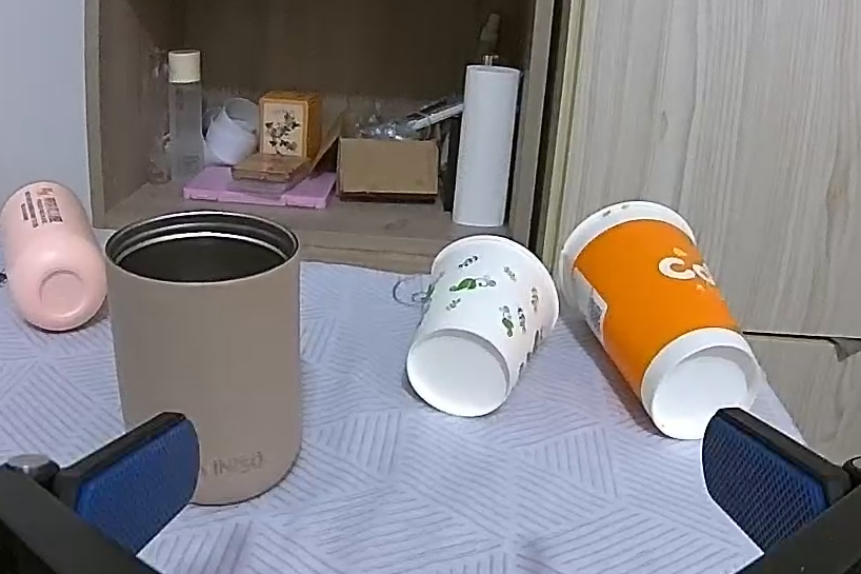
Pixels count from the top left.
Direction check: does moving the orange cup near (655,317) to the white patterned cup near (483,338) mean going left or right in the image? left
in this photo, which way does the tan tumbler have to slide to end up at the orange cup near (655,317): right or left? right
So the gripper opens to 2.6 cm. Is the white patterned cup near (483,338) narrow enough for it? no
